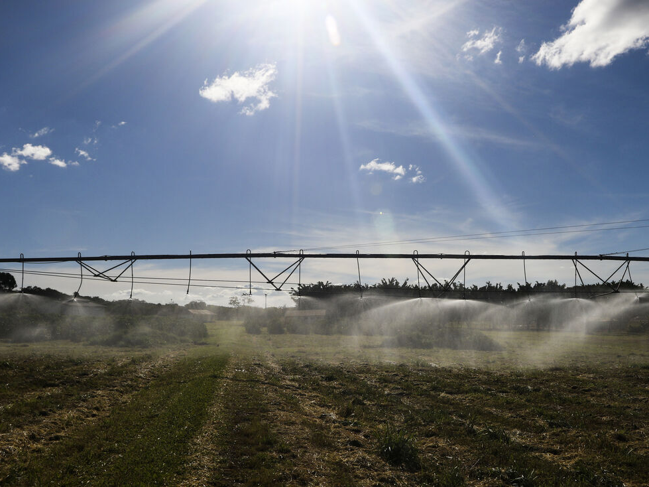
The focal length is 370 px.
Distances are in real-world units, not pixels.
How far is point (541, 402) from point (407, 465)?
12.1 metres

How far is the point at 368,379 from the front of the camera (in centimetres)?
2872

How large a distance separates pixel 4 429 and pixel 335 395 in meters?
15.8

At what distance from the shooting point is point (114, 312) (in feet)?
262

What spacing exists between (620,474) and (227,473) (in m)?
12.4

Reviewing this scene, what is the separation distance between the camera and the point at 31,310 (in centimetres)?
7155

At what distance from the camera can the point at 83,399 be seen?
68.1 feet

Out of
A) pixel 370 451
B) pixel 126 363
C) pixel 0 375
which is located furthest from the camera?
pixel 126 363

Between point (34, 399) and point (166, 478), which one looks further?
point (34, 399)

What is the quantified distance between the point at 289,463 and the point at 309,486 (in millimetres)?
1680

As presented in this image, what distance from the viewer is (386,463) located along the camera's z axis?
42.6 ft

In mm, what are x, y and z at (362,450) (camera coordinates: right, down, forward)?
(1449, 7881, 14134)

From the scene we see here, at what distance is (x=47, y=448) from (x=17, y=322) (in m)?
53.8

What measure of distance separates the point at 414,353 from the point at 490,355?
9.48m

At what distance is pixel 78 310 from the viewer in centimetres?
7804

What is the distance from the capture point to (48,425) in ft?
53.6

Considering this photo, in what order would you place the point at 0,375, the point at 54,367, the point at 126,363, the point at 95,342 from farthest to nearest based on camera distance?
1. the point at 95,342
2. the point at 126,363
3. the point at 54,367
4. the point at 0,375

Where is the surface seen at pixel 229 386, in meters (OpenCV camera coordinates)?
(-6.30, 9.59, 25.18)

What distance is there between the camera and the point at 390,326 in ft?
229

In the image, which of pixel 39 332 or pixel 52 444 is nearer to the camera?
pixel 52 444

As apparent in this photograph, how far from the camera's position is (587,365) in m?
33.5

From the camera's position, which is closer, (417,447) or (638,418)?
(417,447)

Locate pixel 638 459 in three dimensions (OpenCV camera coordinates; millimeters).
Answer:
(10660, 7353, 12378)
